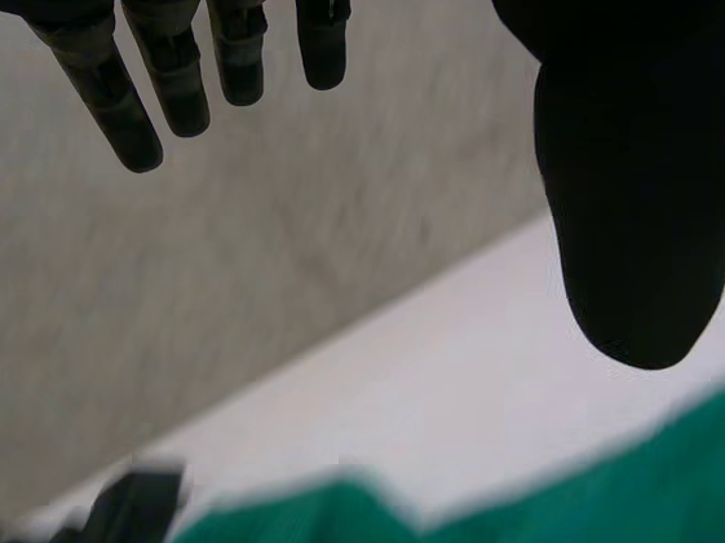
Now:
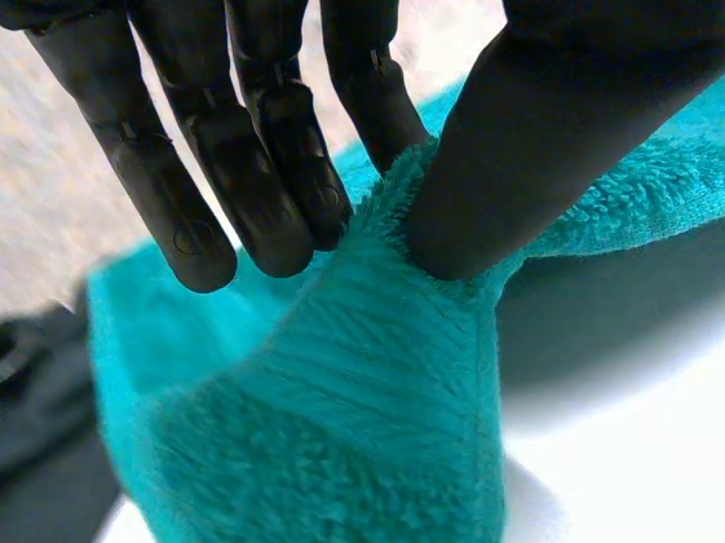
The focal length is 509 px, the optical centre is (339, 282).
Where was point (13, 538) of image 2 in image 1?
out of view
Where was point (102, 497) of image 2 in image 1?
out of view
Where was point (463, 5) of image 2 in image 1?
[475, 189]
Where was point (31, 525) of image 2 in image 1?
out of view
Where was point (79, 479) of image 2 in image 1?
out of view
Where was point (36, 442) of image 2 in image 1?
out of view
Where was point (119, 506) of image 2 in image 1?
out of view
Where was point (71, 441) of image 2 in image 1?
out of view
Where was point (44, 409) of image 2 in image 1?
out of view
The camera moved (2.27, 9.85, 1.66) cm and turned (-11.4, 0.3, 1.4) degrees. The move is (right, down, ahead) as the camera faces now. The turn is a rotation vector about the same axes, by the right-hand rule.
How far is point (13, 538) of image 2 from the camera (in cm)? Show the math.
Match in image 1: out of view, so can't triangulate
Depth by eye: about 20.4 cm
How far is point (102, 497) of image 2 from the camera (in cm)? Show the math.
Match in image 1: out of view, so can't triangulate
Depth by eye: about 20.9 cm
